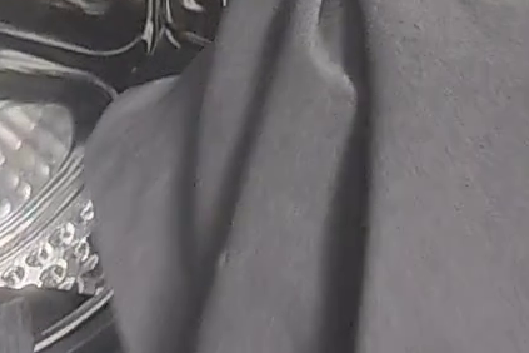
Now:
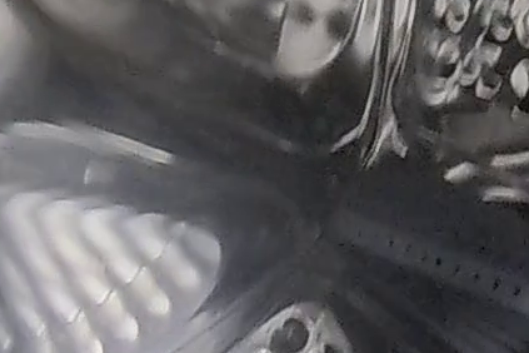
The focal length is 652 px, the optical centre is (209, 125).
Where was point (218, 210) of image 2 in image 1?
[62, 96]
